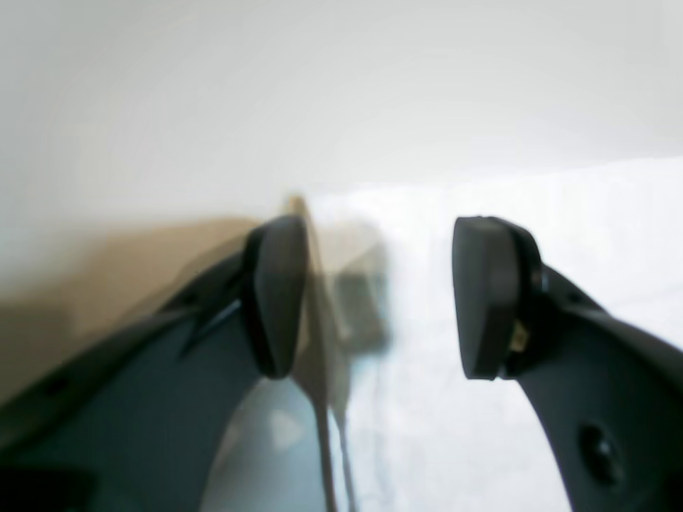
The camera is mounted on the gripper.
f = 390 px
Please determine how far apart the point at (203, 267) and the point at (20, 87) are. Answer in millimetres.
65
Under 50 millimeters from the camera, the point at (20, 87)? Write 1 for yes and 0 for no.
0
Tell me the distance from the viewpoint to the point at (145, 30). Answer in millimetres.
118
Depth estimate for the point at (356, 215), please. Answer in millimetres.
134
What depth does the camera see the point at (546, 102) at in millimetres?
147
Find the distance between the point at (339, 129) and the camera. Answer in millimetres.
131
